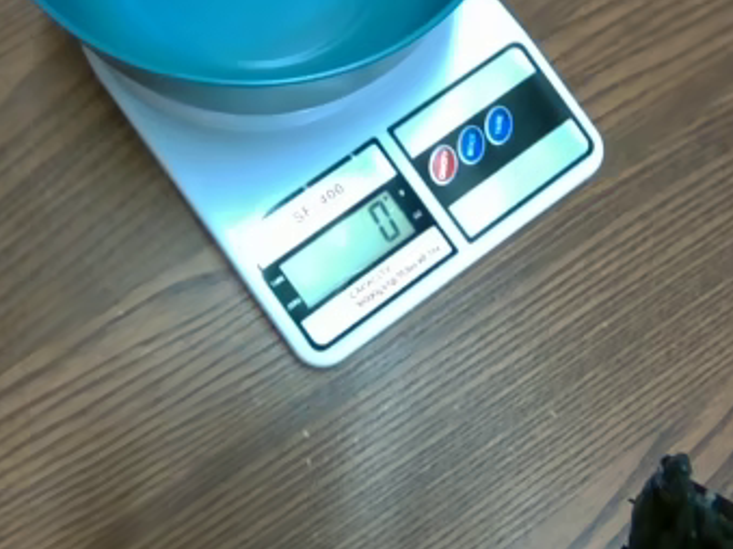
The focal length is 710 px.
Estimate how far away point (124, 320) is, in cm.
28.0
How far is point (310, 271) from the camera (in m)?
0.27
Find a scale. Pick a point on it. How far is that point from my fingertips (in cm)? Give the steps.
Where the fingertips would meet: at (303, 505), depth ≈ 9.5 cm
Scale: at (357, 193), depth ≈ 27.3 cm
Forward = object depth - fingertip depth = 27.3 - 9.5 = 17.8 cm
Right of the fingertips ≈ 1.9 cm
Down from the fingertips ≈ -5.8 cm
Total distance = √(forward² + right² + down²) = √(17.8² + 1.9² + (-5.8)²) = 18.8 cm
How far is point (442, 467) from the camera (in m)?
0.27
